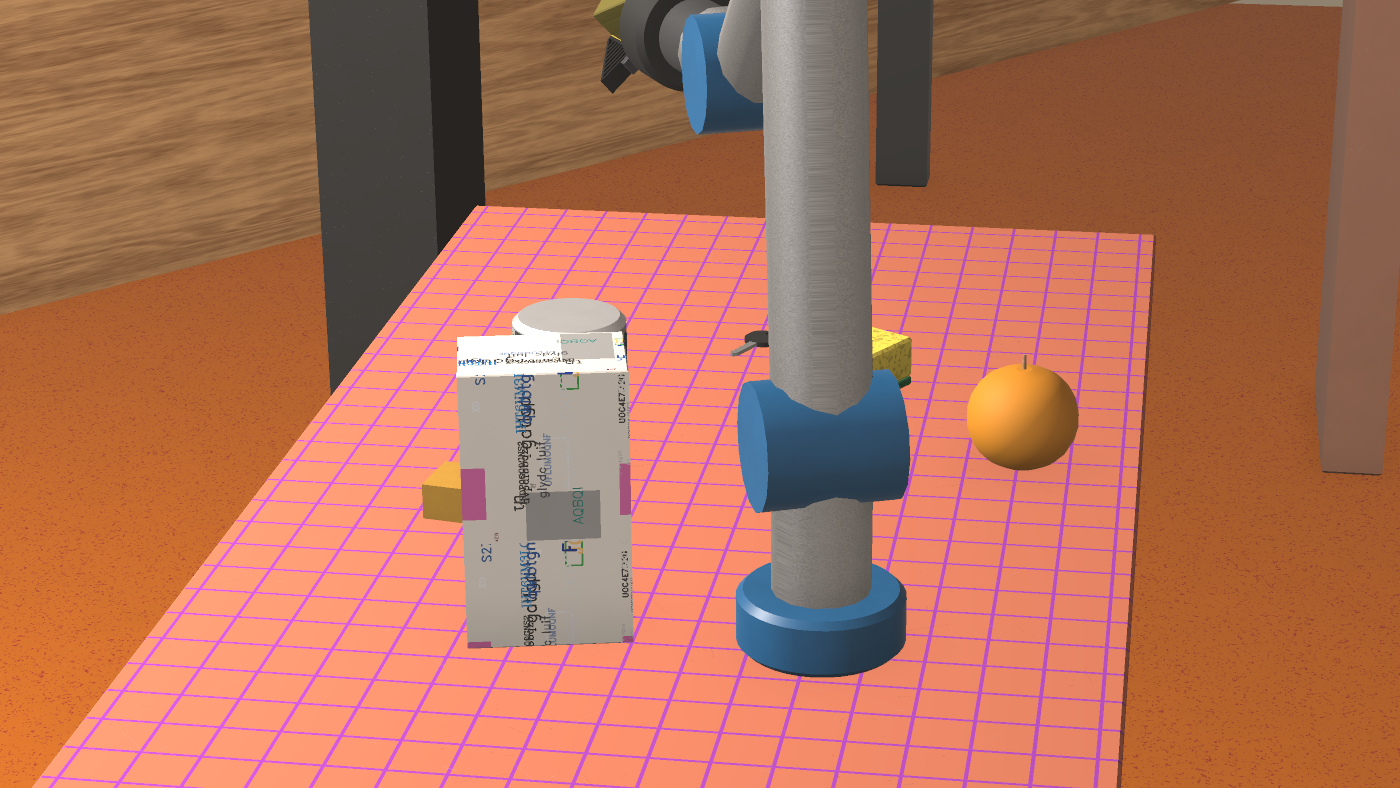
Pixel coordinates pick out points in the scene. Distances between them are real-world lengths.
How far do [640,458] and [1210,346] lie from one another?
252.6 centimetres

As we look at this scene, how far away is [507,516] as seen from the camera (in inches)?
66.24

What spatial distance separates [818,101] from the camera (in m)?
1.589

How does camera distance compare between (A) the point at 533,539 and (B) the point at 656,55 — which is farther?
(B) the point at 656,55

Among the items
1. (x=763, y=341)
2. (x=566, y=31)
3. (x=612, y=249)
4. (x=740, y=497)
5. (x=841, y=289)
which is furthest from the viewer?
(x=566, y=31)

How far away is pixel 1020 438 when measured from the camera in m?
1.916

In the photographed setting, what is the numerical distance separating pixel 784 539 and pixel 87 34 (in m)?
3.065

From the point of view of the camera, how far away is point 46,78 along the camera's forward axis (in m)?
4.482

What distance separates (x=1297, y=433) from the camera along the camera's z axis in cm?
405.4

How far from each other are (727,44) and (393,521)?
1.223ft

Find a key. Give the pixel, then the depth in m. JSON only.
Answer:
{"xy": [752, 342], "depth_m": 2.172}

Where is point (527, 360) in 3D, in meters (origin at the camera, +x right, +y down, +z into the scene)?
(-0.097, -0.019, 1.672)

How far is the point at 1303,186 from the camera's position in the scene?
200.79 inches

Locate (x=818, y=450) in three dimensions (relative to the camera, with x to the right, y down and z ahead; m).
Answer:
(0.065, 0.031, 1.632)

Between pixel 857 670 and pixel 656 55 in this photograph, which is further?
pixel 656 55

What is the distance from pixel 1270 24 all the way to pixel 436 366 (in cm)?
429.5

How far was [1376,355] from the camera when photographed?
151.62 inches

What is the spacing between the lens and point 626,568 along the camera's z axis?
170.0cm
